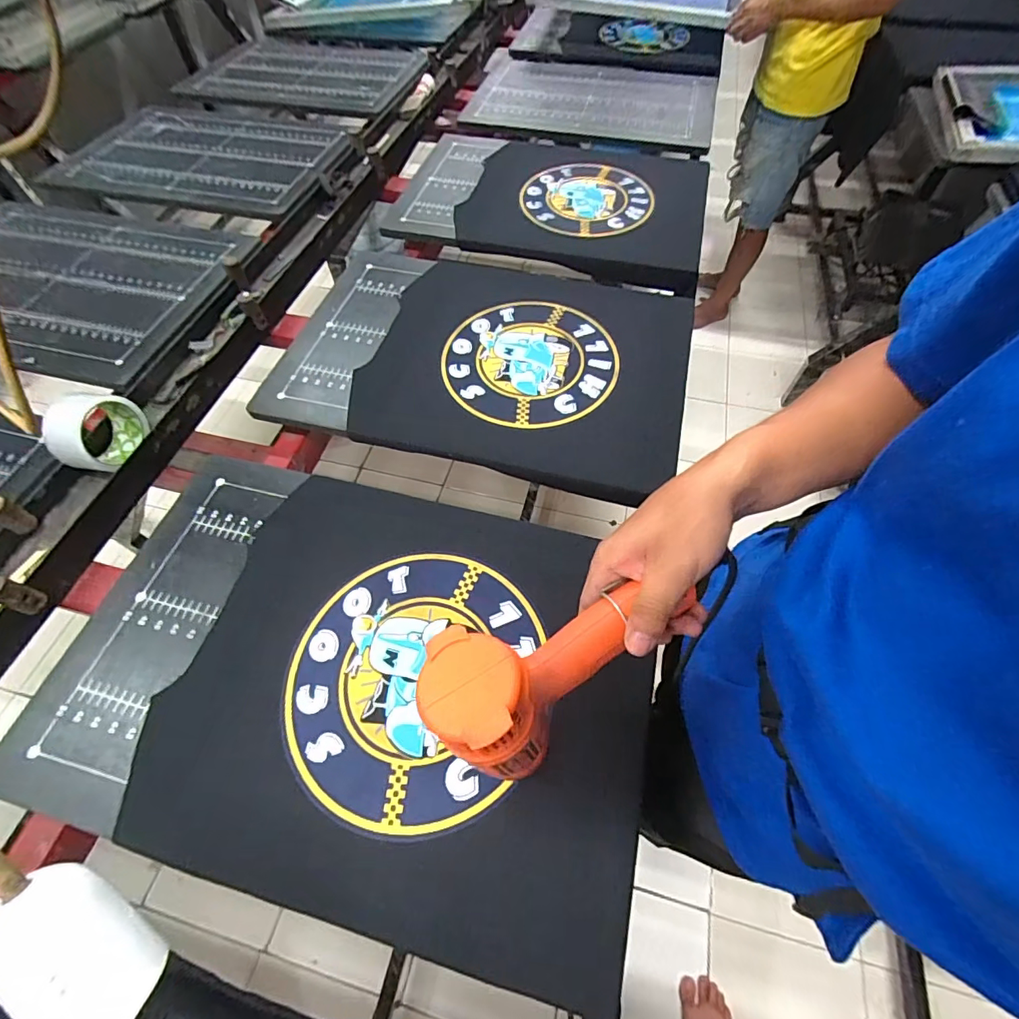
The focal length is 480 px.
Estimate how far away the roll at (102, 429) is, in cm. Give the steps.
Endpoints: (41, 432), (149, 432)
Physical size: about 13.8 cm
Size in the image = 149 - 41 = 108 px
Distance = focal length * physical size / size in the image = 480 * 13.8 / 108 = 61.3 cm
